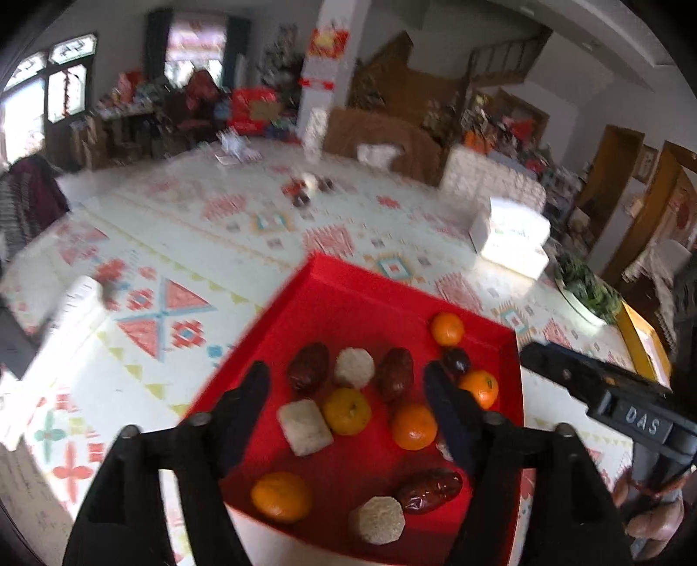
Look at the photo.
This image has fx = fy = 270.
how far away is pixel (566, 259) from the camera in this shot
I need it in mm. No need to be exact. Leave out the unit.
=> 420
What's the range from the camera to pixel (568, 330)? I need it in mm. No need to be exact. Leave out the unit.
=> 327
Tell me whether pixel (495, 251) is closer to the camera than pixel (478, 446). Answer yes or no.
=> No
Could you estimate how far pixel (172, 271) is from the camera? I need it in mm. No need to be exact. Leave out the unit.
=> 255
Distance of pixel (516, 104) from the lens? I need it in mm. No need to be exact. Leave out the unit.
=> 2847
